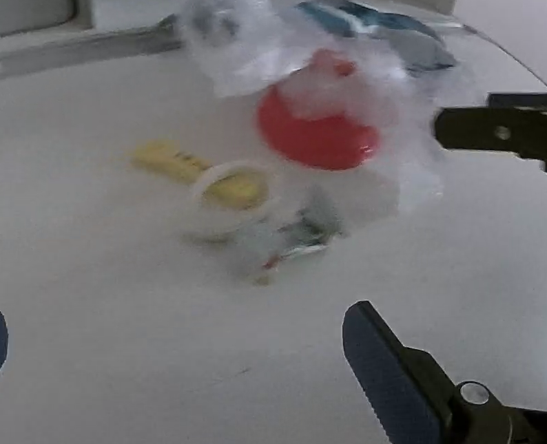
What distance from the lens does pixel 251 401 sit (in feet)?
0.532

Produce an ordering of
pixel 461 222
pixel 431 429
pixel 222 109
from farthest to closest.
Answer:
pixel 222 109
pixel 461 222
pixel 431 429

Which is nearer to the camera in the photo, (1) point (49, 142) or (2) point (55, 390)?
(2) point (55, 390)

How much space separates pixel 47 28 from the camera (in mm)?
329

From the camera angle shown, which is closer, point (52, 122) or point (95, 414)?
point (95, 414)

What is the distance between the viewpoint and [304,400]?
0.167m

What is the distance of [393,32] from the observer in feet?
0.890

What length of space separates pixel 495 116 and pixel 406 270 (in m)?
0.097

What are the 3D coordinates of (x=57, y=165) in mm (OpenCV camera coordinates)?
(-125, -32, 222)

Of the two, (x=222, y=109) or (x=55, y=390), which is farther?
(x=222, y=109)

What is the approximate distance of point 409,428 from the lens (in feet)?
0.262

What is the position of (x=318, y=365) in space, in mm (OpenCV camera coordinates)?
(22, 62, 178)

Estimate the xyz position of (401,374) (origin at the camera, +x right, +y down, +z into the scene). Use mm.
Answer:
(30, 33, 86)

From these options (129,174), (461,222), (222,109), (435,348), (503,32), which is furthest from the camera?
(503,32)

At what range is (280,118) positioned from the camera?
252mm

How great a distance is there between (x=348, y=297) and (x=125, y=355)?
10.6 cm

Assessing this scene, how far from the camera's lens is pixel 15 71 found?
0.915 ft

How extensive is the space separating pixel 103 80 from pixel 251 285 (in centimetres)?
19.7

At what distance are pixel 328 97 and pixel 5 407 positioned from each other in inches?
8.87

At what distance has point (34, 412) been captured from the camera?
13.7 centimetres

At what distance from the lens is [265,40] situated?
19.9cm

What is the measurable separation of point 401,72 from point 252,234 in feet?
0.438

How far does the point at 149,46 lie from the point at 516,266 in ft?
1.065
